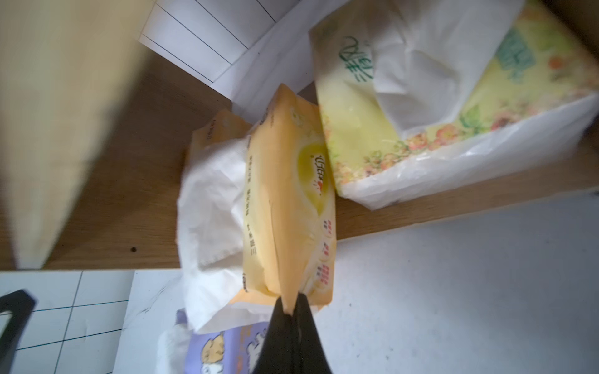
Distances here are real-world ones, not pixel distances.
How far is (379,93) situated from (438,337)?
13.1 cm

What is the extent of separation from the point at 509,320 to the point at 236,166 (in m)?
0.168

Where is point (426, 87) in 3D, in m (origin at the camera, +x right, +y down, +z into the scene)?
(0.054, -0.037, 0.084)

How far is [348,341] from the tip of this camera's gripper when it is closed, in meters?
0.088

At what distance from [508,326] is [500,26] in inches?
4.96

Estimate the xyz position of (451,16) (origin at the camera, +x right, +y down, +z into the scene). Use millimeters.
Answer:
(62, -61, 81)

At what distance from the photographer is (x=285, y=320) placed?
7.7 centimetres

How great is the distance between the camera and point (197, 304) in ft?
0.442

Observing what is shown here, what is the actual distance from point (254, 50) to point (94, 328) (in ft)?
2.214

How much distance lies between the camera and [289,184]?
0.324 ft

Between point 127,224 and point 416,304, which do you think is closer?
point 416,304

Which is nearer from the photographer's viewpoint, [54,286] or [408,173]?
[408,173]

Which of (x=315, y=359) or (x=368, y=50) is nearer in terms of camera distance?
(x=315, y=359)

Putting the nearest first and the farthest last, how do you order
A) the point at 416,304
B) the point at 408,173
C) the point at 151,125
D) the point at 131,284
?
the point at 408,173
the point at 416,304
the point at 151,125
the point at 131,284

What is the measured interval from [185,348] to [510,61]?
9.84 inches

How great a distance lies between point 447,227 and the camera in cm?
12.9

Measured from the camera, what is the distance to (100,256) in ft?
0.617

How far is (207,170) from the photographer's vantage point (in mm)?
152

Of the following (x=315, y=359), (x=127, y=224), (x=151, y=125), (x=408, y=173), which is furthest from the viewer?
(x=151, y=125)

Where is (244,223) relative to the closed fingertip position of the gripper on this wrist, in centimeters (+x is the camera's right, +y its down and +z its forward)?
(-2.5, -3.3, 1.2)

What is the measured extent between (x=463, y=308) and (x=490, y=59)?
0.116m

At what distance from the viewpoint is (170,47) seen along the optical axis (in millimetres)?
472

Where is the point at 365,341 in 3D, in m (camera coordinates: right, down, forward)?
(0.050, 0.100, 0.145)

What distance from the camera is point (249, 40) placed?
43.4 cm

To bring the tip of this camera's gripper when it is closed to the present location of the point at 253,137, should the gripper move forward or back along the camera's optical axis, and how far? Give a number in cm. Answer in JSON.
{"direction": "forward", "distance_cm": 2.9}

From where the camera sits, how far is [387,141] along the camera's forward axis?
0.093 metres

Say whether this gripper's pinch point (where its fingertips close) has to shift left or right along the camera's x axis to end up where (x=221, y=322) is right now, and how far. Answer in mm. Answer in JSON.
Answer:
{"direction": "left", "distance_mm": 47}
